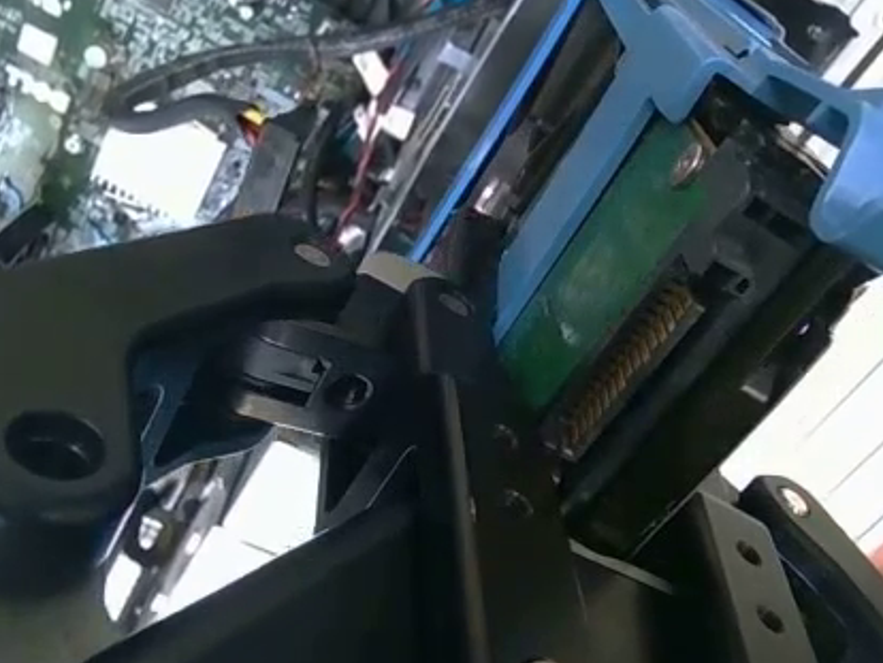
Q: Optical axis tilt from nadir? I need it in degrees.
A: 33
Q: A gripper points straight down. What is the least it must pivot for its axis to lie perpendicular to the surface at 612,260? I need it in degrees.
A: 85
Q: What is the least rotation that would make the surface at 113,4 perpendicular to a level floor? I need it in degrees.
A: 87
